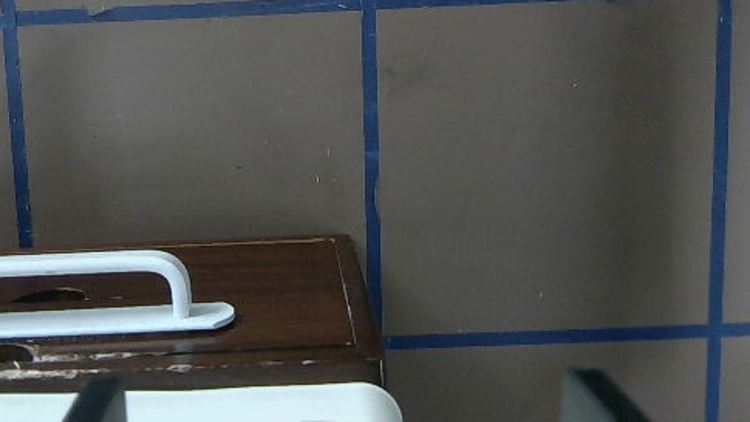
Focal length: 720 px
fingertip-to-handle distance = 19.2 centimetres
